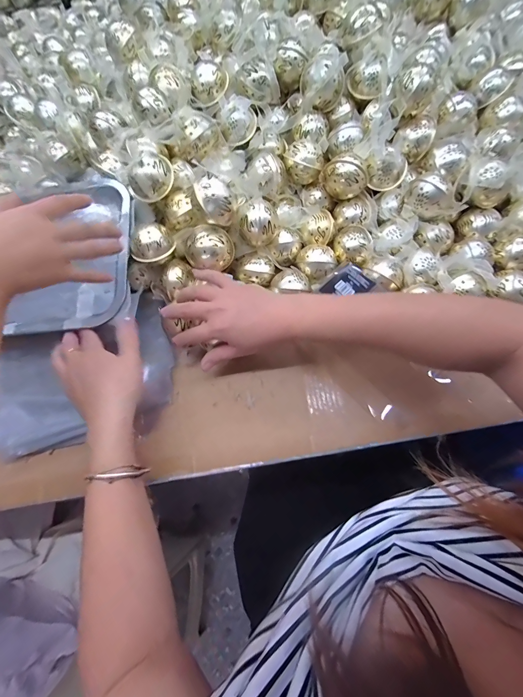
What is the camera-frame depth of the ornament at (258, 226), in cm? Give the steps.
Opposite edges: (258, 198), (258, 247)
True size across the line of sight ≈ 6.4 cm
Size in pixels = 247 - 198 = 49 px
Focal length ≈ 290 px
Depth = focal length * true size / size in pixels = 290 * 6.4 / 49 = 37.9 cm
